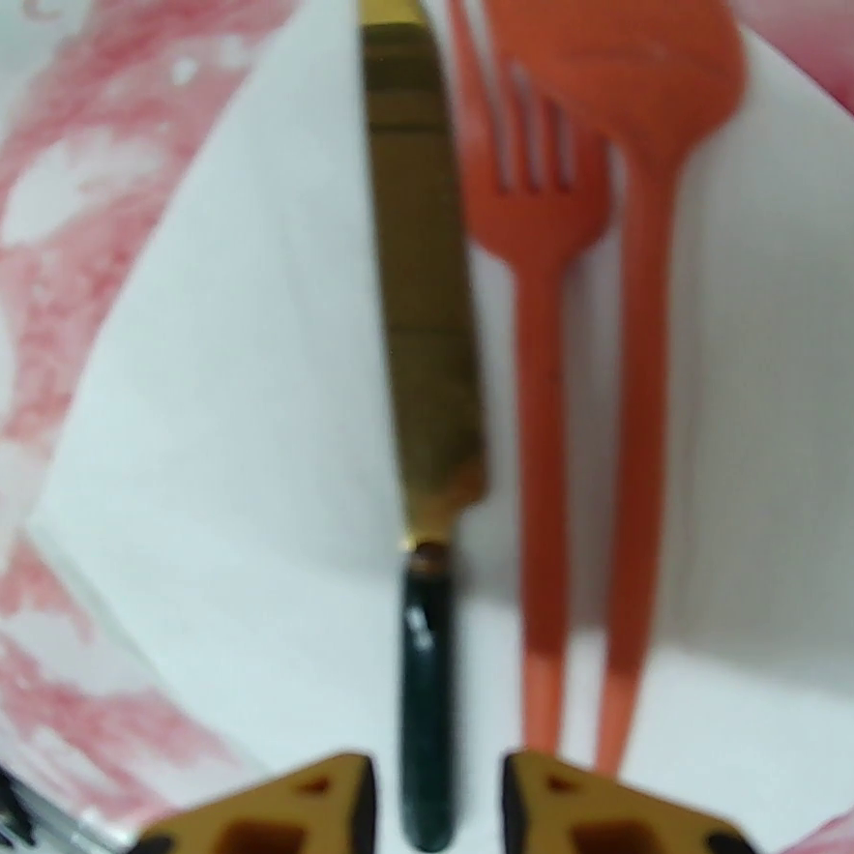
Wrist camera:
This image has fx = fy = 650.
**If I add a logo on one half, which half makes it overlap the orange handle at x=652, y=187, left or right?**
right

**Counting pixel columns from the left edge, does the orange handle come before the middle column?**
no

